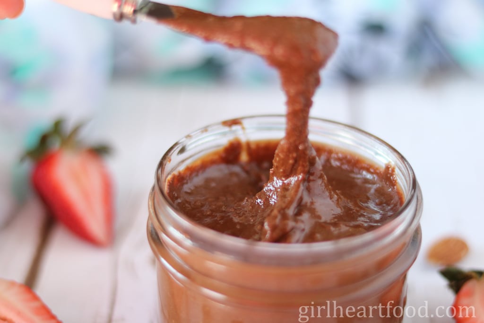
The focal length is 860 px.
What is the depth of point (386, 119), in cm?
37.4
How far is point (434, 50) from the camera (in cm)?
40.3
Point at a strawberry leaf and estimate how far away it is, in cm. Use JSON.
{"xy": [61, 141], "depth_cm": 31.7}
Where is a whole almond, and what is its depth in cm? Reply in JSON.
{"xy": [447, 251], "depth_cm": 28.8}
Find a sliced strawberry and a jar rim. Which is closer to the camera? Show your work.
Sliced strawberry: pixel (74, 185), depth ~ 31.1 cm
Jar rim: pixel (298, 248), depth ~ 20.9 cm
Depths: 20.9 < 31.1
Answer: jar rim
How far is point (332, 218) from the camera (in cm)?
22.7
